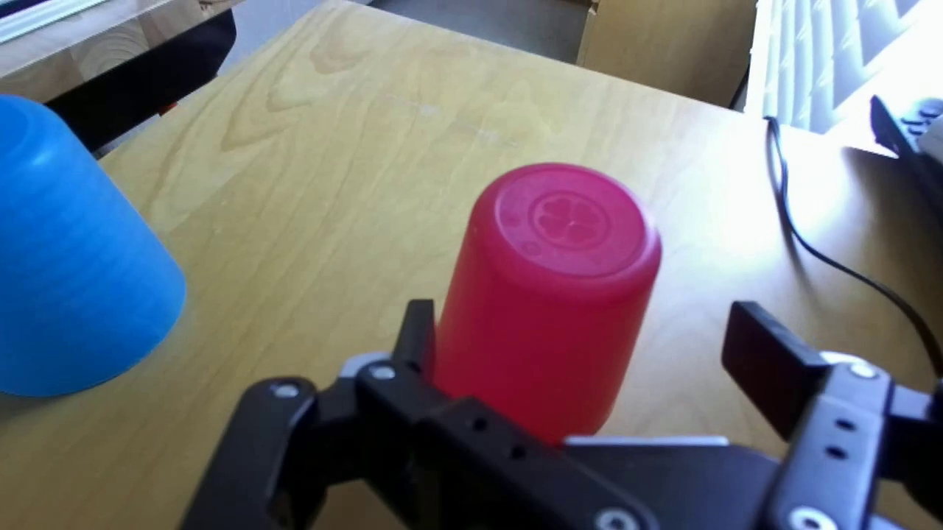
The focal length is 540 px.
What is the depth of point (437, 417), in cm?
9.3
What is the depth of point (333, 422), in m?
0.111
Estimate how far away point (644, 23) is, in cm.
148.6
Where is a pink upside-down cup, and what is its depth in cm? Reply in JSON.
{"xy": [549, 324], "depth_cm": 14.6}
